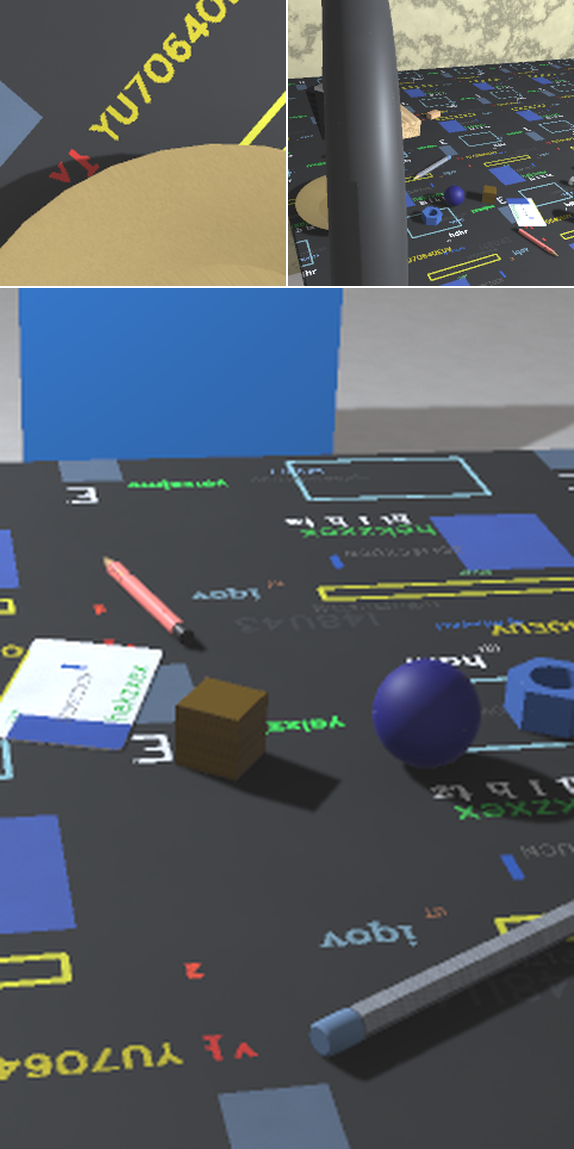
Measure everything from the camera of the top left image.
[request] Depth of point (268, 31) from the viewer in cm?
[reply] 22.2 cm
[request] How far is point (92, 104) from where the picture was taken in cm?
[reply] 23.0 cm
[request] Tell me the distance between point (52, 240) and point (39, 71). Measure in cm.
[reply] 5.8 cm
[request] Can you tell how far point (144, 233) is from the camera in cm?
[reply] 21.5 cm
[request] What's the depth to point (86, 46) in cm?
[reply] 23.1 cm
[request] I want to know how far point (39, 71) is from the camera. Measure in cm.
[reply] 23.3 cm
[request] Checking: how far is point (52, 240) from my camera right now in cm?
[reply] 21.3 cm
